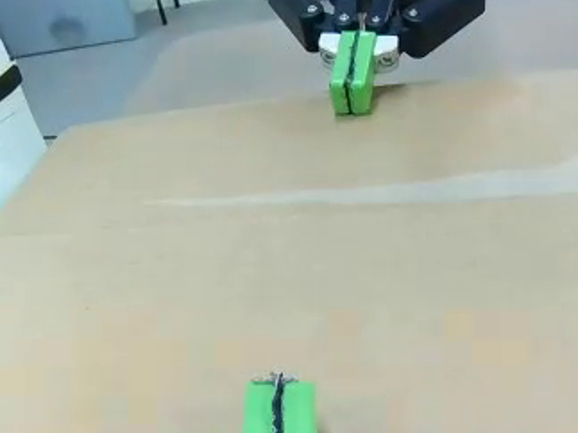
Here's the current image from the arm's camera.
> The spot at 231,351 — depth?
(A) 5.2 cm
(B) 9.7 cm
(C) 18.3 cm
C
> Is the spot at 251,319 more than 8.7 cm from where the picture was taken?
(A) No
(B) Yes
B
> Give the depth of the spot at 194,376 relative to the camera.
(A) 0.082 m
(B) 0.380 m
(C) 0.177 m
C
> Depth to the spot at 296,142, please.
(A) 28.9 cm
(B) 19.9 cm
A
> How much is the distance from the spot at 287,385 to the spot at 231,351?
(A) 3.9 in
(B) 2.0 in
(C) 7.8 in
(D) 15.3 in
B
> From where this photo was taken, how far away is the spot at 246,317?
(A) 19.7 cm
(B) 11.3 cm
A
